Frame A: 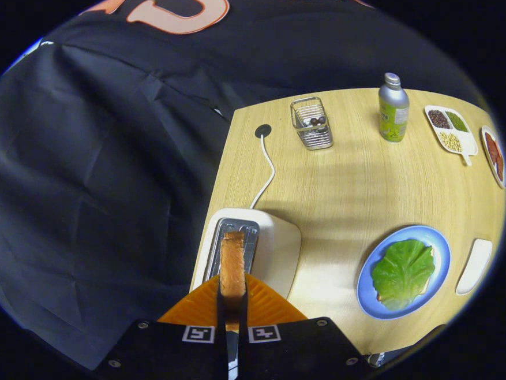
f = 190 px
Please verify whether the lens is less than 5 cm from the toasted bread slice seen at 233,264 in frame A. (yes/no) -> No
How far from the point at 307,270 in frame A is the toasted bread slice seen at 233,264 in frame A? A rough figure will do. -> 31 cm
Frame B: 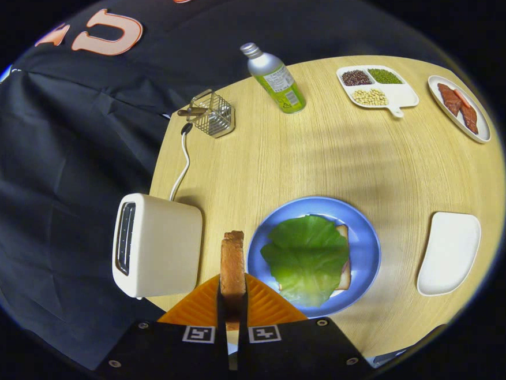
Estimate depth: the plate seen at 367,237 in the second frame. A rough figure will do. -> 22 cm
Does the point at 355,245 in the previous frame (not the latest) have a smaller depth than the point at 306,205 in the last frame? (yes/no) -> No
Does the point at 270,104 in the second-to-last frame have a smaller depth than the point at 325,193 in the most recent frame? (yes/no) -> No
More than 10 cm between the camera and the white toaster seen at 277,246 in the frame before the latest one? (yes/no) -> Yes
